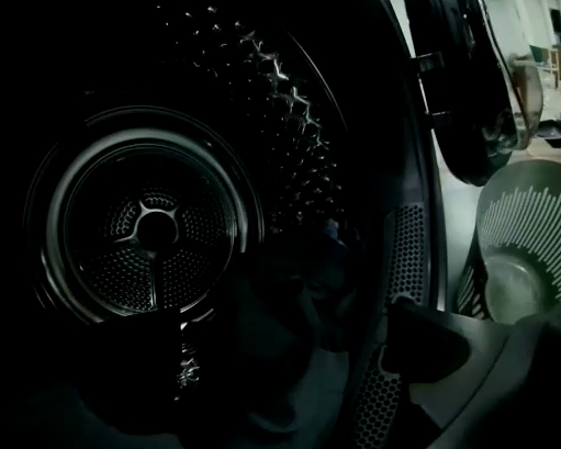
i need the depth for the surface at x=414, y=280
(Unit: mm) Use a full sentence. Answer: The surface at x=414, y=280 has a depth from the camera of 146 mm.
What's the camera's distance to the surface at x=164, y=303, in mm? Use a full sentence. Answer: The range from the camera to the surface at x=164, y=303 is 336 mm.
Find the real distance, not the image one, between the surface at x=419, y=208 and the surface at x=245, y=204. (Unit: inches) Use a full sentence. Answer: The direct distance between the surface at x=419, y=208 and the surface at x=245, y=204 works out to 16.9 in.
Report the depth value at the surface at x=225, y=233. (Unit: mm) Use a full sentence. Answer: The surface at x=225, y=233 appears at a camera distance of 467 mm.
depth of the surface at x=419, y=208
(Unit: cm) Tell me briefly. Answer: The depth of the surface at x=419, y=208 is 16.4 cm.
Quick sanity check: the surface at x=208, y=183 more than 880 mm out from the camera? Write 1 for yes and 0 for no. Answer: 0
